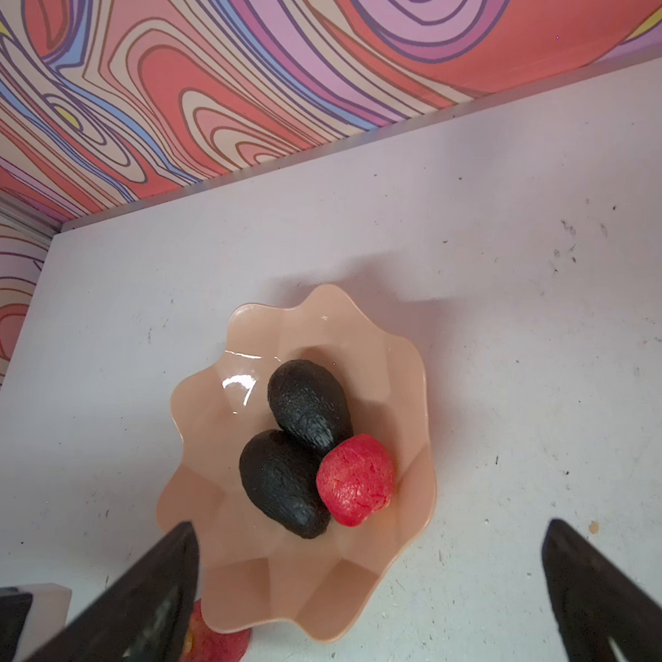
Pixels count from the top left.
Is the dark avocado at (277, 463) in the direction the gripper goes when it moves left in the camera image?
Yes

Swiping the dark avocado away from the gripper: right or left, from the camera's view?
Left

